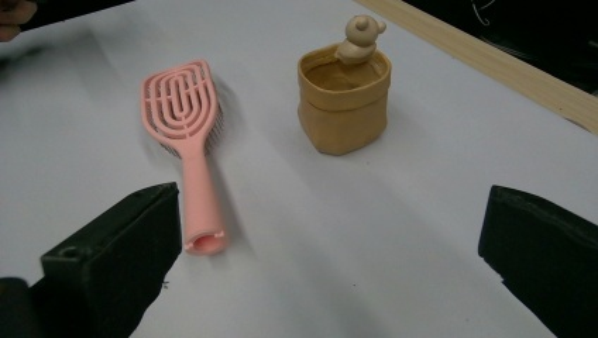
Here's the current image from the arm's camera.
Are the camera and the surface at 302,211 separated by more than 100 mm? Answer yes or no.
Yes.

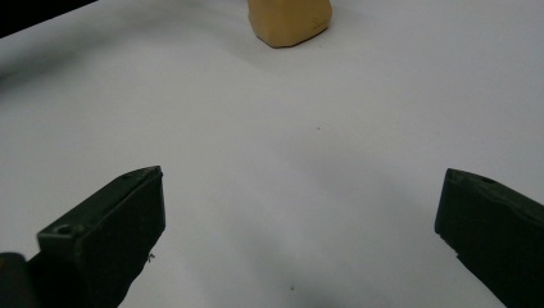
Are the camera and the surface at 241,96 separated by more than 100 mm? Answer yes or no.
Yes.

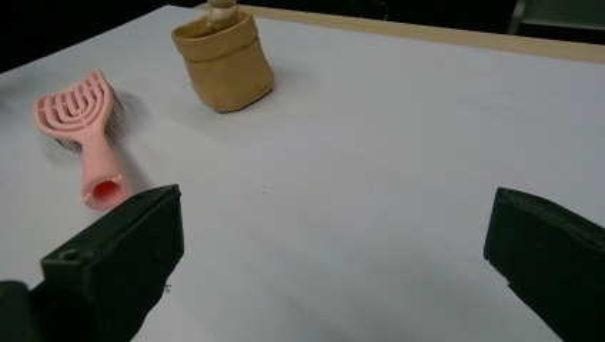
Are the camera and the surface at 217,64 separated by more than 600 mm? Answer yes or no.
No.

